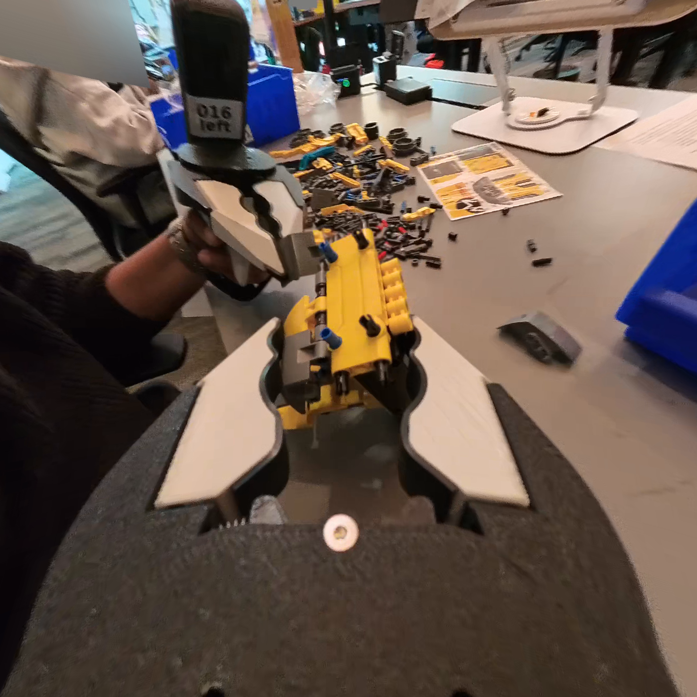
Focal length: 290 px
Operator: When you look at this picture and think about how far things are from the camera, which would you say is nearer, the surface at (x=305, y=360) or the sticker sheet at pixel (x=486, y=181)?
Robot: The surface at (x=305, y=360)
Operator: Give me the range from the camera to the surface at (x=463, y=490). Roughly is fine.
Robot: 6 cm
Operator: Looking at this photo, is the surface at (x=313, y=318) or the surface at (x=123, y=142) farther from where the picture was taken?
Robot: The surface at (x=123, y=142)
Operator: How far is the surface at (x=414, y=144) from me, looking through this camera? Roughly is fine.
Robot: 48 cm
